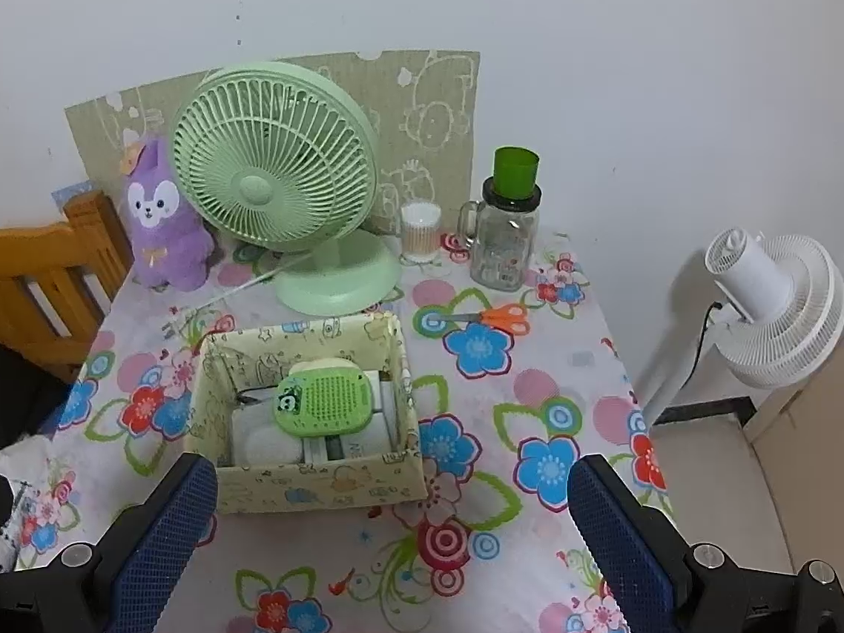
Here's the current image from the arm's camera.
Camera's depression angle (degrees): 46
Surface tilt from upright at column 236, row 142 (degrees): 2
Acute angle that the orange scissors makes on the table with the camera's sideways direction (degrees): 2
